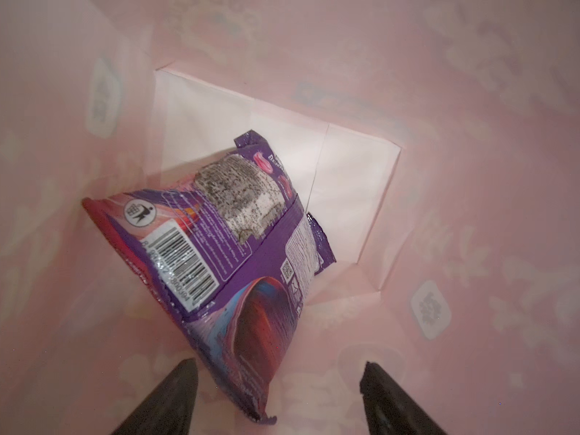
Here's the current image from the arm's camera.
Q: Report the depth value at point 369,272. (Unit: centimetres) Reply in plain English.
A: Seen from the camera, point 369,272 lies at a depth of 26.6 cm.
Q: What's the distance to point 318,184 from the camera position in centimetres? Reply in plain English.
A: Point 318,184 lies at roughly 25.2 cm from the camera.
Q: Point 342,131 or point 291,198: which one is farther away from the camera? Reply in plain English.
A: Out of point 342,131 and point 291,198, the one further from the camera is point 342,131.
Q: Farther one, point 331,112 or point 323,262? Reply in plain English.
A: Of point 331,112 and point 323,262, the one with the larger depth is point 323,262.
Q: What's the camera's distance to point 272,121 in centimetres? Reply in plain English.
A: Seen from the camera, point 272,121 lies at a depth of 22.3 cm.
Q: Let me check the distance from point 331,112 to point 342,131. (Unit: centimetres) Reply in plain English.
A: As the crow flies, point 331,112 to point 342,131 is 3.0 cm.
